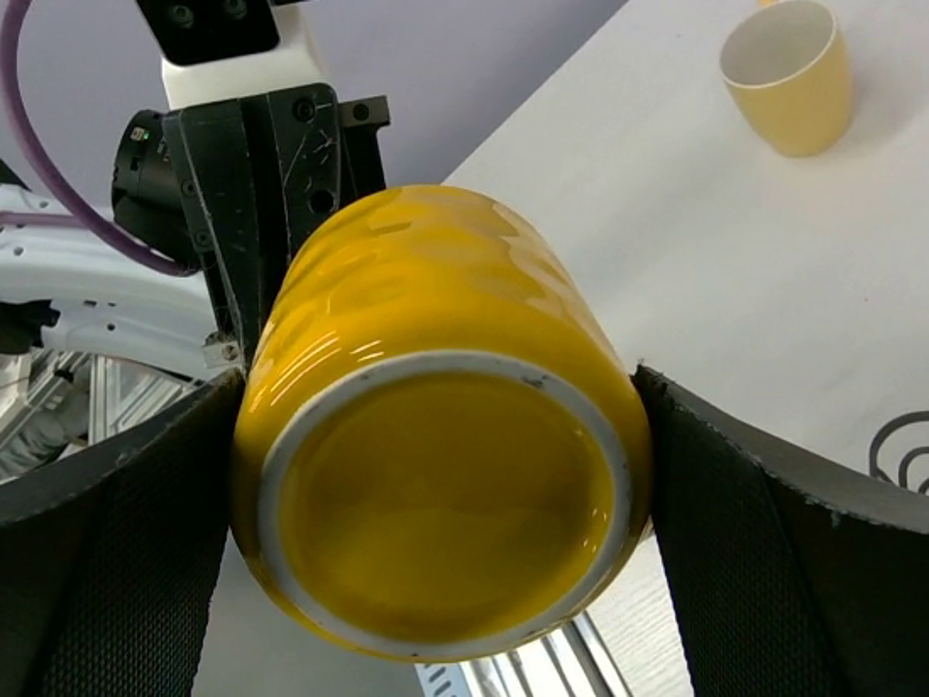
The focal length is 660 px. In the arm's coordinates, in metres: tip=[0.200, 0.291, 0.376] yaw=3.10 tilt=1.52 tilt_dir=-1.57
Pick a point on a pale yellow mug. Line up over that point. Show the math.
Pale yellow mug: pixel (784, 95)
Where the gripper would land: (440, 385)
Offset right in the image ≈ 0.103 m
Offset up in the image ≈ 0.313 m
Image right, in the arm's axes = (cos(yaw), sin(yaw)) = (cos(3.10), sin(3.10)) = (-0.999, 0.042)
Image up, in the arm's axes = (-sin(yaw), cos(yaw)) = (-0.042, -0.999)
Move = offset right × image right + offset up × image up = 0.103 × (-0.999, 0.042) + 0.313 × (-0.042, -0.999) = (-0.116, -0.308) m
Target = tip + move = (0.200, 0.291) + (-0.116, -0.308) = (0.084, -0.017) m
Length of the move = √((-0.116)² + (-0.308)²) = 0.329 m
Lined up already (within 0.02 m)? 0.329 ≥ 0.02, so no
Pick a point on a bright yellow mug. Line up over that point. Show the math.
Bright yellow mug: pixel (442, 442)
Where the gripper would land: (440, 385)
Offset right in the image ≈ 0.011 m
Offset up in the image ≈ -0.023 m
Image right, in the arm's axes = (cos(yaw), sin(yaw)) = (cos(3.10), sin(3.10)) = (-0.999, 0.042)
Image up, in the arm's axes = (-sin(yaw), cos(yaw)) = (-0.042, -0.999)
Move = offset right × image right + offset up × image up = 0.011 × (-0.999, 0.042) + (-0.023) × (-0.042, -0.999) = (-0.010, 0.023) m
Target = tip + move = (0.200, 0.291) + (-0.010, 0.023) = (0.190, 0.314) m
Length of the move = √((-0.010)² + 0.023²) = 0.025 m
Lined up already (within 0.02 m)? 0.025 ≥ 0.02, so no
